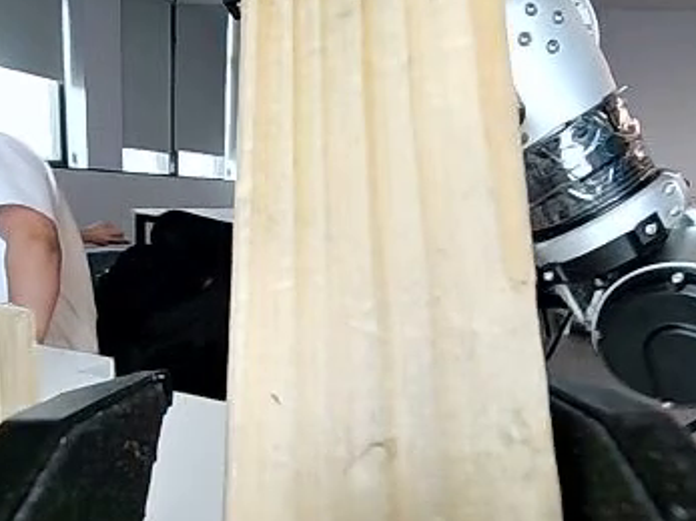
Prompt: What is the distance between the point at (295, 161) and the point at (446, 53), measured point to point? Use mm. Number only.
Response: 24

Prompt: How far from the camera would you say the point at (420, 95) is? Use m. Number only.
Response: 0.085

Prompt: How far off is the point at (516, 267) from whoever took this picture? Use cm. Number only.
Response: 7.6

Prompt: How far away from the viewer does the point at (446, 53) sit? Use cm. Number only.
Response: 8.7

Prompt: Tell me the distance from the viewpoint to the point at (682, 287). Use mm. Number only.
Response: 290

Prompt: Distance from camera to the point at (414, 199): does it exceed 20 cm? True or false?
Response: False.

